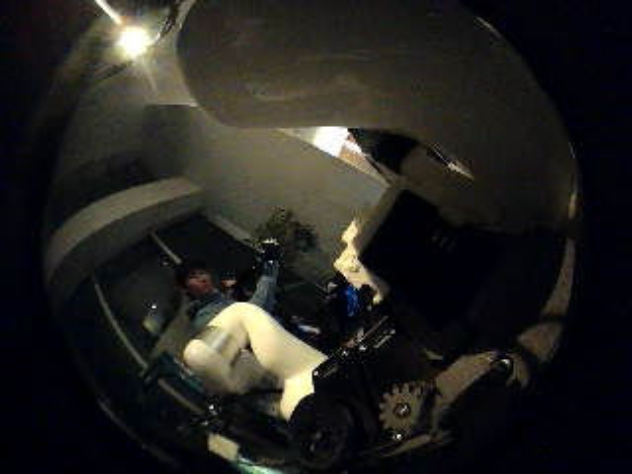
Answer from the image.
How far away from the viewer does the spot at pixel 245,176 sit, in m?
=> 2.17 metres from the camera.
Where along the depth axis is the spot at pixel 305,194, counting from the camera, in m?
=> About 2.07 metres from the camera.
Guess how far the spot at pixel 228,145 is from the lens. Report lengths in m.
=> Roughly 1.97 metres from the viewpoint.
Q: distance between the spot at pixel 245,176 and the spot at pixel 305,194, in m?
=> That's roughly 1.03 metres.
Tell me the distance from the viewpoint to the spot at pixel 206,212. Report lengths in m.
=> Around 2.80 metres.
Checking: how far is the spot at pixel 206,212 from the spot at pixel 206,200, in m?
=> ~0.28 metres
The spot at pixel 279,172 vs the spot at pixel 226,247, which is nearer the lens?
=> The spot at pixel 279,172 is the nearer one.
In this picture, how far from the camera is the spot at pixel 206,200, in m?
=> Roughly 2.67 metres.
